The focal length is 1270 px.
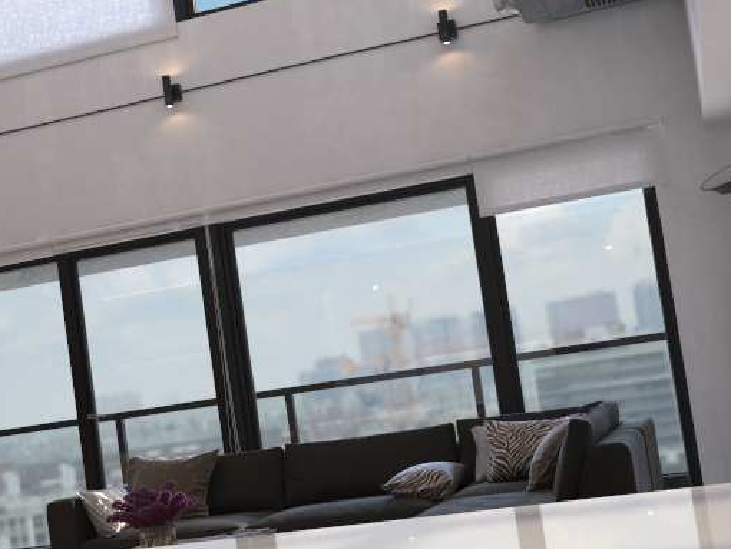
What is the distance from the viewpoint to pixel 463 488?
264 inches

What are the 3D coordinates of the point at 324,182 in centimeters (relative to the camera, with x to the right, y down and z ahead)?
(-24, -53, 744)

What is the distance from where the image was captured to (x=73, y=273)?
790cm

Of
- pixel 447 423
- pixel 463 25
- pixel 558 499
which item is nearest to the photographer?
pixel 558 499

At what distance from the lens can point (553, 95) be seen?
7.13 meters

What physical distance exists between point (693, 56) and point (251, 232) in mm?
2686

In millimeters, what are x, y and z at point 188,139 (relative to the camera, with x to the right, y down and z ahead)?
(-1072, -814, 7680)

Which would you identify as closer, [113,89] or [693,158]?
[693,158]

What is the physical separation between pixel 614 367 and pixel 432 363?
1.01m

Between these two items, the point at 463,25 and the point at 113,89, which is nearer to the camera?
the point at 463,25

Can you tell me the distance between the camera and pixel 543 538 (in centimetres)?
130

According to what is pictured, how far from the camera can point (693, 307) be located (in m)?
6.87

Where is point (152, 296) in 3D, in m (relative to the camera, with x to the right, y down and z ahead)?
(-1.31, 0.13, 7.78)

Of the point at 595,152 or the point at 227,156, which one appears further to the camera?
the point at 227,156

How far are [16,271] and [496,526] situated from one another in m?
6.98

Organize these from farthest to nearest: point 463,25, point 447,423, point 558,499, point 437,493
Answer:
point 463,25, point 447,423, point 437,493, point 558,499

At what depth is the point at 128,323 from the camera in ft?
25.6

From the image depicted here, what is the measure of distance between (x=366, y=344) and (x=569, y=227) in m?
1.34

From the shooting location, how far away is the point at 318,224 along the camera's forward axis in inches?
296

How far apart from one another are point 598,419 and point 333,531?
362cm

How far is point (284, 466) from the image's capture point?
6937 mm

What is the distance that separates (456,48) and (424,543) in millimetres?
6124

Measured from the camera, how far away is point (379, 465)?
6713 millimetres
